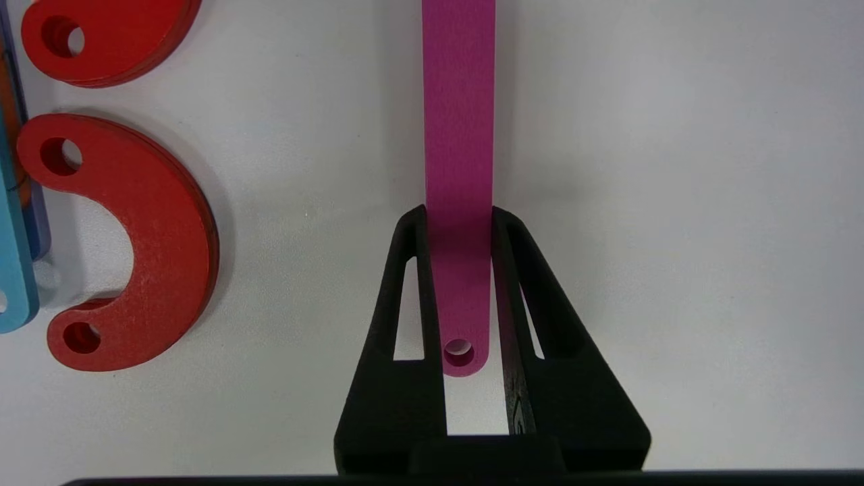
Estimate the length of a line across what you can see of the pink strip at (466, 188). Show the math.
Actual size ~ 1.7 cm
Opposite edges: (426, 188), (492, 188)
Apparent size = 492 - 426 = 66 px
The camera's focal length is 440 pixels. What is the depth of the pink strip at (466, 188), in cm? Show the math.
Depth = focal length * actual size / apparent size = 440 * 1.7 / 66 = 11.3 cm
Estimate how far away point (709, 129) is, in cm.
13.1
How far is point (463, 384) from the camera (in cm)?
14.3
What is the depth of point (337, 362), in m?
0.14
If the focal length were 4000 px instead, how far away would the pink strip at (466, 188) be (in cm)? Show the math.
Depth = focal length * actual size / apparent size = 4000 * 1.7 / 66 = 103.0 cm
